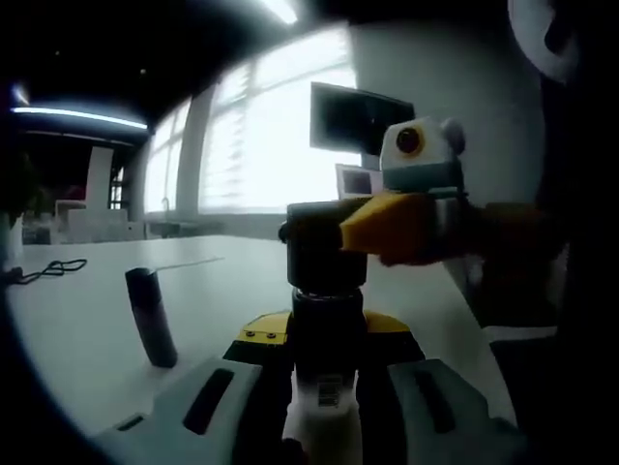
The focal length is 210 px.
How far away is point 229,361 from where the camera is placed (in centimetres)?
6.0

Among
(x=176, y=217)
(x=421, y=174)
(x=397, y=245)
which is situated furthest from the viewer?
(x=176, y=217)

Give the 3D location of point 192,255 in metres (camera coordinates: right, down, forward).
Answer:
(-0.408, 0.091, 0.582)

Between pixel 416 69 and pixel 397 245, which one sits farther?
pixel 416 69

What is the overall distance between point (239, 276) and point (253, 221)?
3.984 feet

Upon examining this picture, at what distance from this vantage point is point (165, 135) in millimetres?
2343

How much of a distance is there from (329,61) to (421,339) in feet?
5.79

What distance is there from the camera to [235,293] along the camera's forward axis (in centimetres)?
32.9

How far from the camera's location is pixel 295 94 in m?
1.37

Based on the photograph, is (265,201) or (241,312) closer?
(241,312)

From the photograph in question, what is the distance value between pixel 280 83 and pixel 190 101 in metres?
1.68

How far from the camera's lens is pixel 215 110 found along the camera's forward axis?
180.3cm

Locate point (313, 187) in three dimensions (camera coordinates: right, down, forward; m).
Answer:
(-0.022, -0.265, 1.351)

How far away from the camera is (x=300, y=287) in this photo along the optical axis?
0.302ft

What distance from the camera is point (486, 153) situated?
0.83m

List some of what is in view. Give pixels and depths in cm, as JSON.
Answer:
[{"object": "cosmetic bottle", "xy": [326, 392], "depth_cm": 8.5}]

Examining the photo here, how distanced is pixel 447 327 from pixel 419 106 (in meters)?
1.27

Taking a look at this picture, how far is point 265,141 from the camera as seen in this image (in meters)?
1.51
